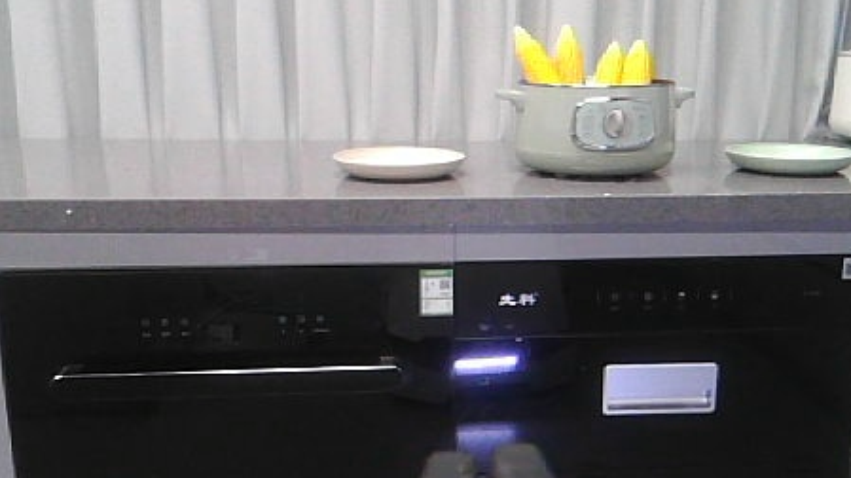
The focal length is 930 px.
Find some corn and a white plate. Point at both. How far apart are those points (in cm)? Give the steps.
Corn: at (541, 69), depth ≈ 140.5 cm
White plate: at (393, 164), depth ≈ 136.8 cm
Gap in the image plane ≈ 26.3 cm
Depth gap = 140.5 - 136.8 = 3.7 cm
Straight-line distance = √(gap in the image plane² + depth gap²) = √(26.3² + 3.7²) = 26.6 cm
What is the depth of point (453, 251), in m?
1.235
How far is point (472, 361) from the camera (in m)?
1.278
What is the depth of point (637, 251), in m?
1.263
